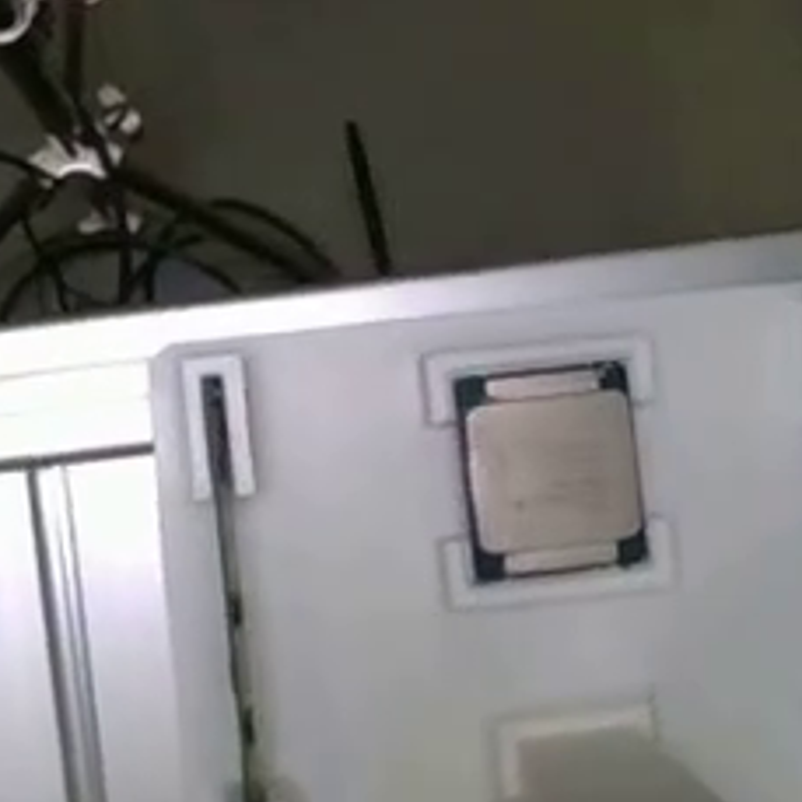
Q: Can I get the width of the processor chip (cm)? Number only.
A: 4.4
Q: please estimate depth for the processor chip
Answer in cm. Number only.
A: 34.4
